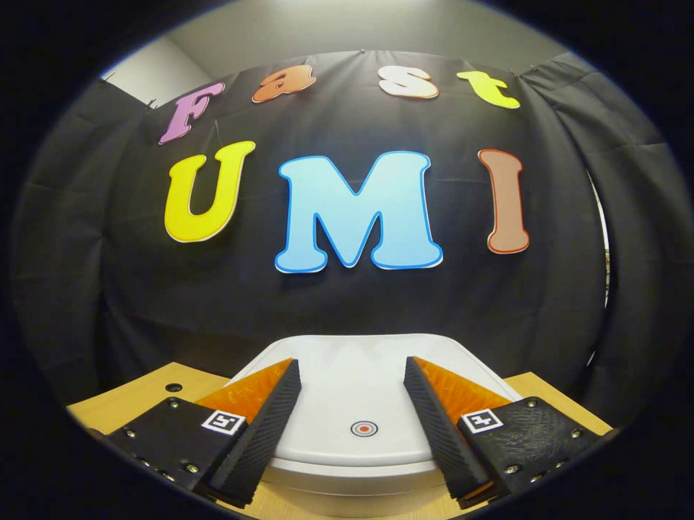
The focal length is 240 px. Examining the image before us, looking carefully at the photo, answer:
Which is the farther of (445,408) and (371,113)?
(371,113)

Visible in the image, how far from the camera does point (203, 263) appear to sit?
19.43 inches

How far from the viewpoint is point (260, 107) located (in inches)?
19.86

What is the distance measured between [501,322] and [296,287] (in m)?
0.51

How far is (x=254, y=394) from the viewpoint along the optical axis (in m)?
0.09

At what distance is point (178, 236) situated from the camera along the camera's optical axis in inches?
18.98

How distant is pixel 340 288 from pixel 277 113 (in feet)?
1.85

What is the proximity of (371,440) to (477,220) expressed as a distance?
1.652 ft

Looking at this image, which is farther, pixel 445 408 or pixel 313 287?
pixel 313 287

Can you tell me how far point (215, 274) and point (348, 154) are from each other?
445mm

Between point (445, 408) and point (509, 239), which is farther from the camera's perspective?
point (509, 239)

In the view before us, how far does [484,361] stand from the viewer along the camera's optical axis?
466 millimetres

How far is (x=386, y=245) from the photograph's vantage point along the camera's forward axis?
1.444ft

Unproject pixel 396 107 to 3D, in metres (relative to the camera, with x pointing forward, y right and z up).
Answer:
(0.466, 0.125, 0.458)

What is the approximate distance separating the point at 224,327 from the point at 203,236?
10.22 inches

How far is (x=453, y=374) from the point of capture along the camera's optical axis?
0.11m

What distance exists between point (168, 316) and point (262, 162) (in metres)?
0.56

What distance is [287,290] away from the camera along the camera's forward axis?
0.48m

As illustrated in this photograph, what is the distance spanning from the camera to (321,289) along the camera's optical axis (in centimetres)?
46.7

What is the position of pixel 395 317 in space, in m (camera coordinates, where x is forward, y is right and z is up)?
(0.464, 0.103, -0.137)

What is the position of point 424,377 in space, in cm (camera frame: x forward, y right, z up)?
(11.3, 4.5, -7.8)
